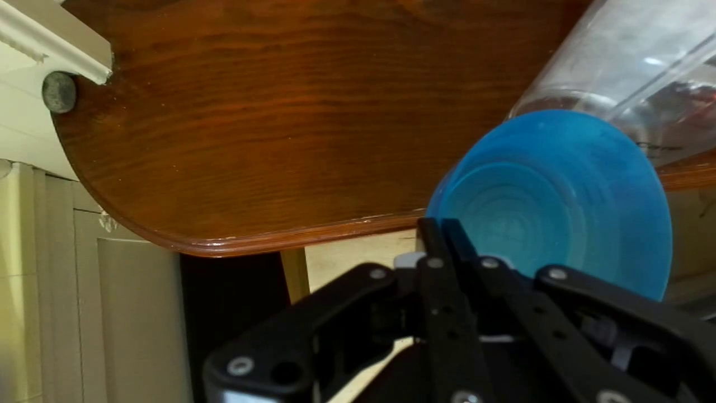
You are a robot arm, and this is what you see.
<question>Give the depth of point <595, 246> relative to the camera. In metres, please. No need to be exact.</question>
<answer>0.20</answer>
<question>Estimate the distance from the camera to point <642, 168>. In metres, please. No need to be exact.</question>
<answer>0.19</answer>
<question>In three-dimensional space, how far apart are point <197, 183> and point <160, 299>? In metres, please. No need to be exact.</question>
<answer>0.63</answer>
<question>In terms of distance from the camera, does point <42, 129> exceed point <160, 299>? (Y/N)</question>
<answer>N.</answer>
<question>I'm trying to figure out if point <197, 183> or point <571, 192> is closer to the camera. Which?</question>
<answer>point <571, 192></answer>
